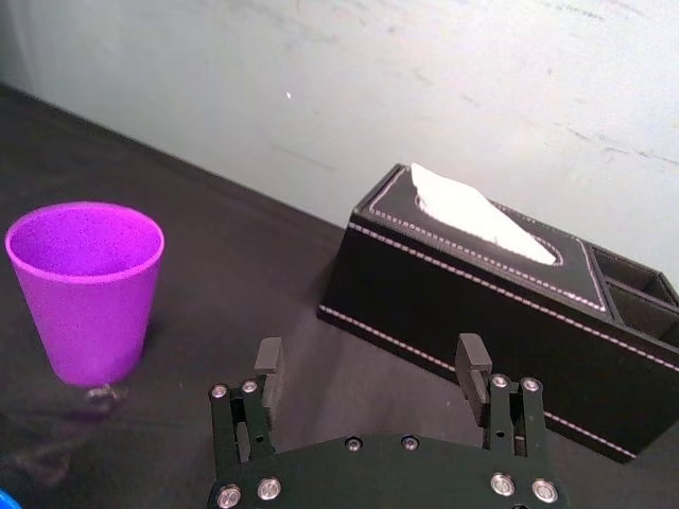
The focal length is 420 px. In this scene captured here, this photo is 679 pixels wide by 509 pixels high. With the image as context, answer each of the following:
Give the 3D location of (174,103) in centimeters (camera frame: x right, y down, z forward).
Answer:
(-30.5, -28.5, 74.8)

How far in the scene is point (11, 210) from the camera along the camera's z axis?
0.32 metres

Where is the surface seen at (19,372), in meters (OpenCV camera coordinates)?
(-0.170, 0.059, 0.217)

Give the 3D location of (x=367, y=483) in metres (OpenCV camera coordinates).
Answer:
(0.006, 0.060, 0.112)

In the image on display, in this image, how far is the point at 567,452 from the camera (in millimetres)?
278

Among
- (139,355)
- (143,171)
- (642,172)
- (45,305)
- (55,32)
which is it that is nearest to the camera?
(45,305)

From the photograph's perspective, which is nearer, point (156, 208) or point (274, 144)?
point (156, 208)

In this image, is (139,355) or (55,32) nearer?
(139,355)

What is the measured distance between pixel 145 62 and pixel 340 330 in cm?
67.6

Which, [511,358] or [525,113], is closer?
[511,358]

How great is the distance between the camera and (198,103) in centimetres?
73.1

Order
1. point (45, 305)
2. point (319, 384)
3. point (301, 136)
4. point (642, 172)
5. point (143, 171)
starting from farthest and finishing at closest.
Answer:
point (301, 136) > point (642, 172) > point (143, 171) > point (319, 384) > point (45, 305)

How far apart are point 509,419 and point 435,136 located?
535 mm

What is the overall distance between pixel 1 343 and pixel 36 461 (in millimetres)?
80

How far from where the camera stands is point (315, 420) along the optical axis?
0.804 feet

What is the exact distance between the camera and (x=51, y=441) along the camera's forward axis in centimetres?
19.4

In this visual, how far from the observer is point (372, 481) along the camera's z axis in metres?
0.11

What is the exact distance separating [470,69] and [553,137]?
14.6 cm

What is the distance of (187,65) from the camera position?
2.321 ft

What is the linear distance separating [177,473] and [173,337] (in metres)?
0.09

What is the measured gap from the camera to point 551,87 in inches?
21.28

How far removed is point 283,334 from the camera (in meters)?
0.29

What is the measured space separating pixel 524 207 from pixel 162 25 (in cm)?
65.5
